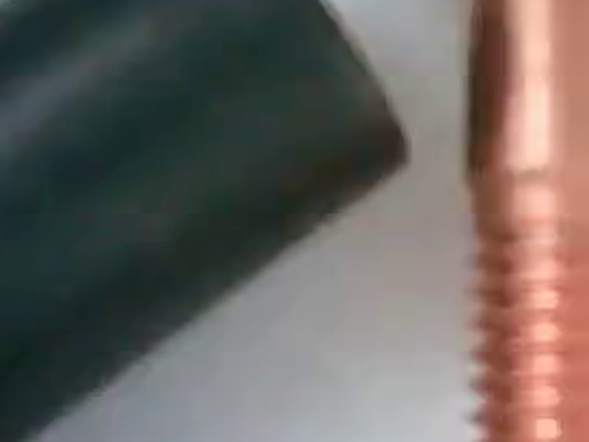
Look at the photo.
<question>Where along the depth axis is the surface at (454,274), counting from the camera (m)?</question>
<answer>Roughly 0.123 meters from the viewpoint.</answer>
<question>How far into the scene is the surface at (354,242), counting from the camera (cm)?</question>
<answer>Around 12.2 centimeters.</answer>
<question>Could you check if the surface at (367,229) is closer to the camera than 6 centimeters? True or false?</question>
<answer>False</answer>
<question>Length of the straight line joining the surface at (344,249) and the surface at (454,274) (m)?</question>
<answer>I'd say 0.014 meters.</answer>
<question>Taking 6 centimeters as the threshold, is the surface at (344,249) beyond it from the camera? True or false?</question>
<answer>True</answer>
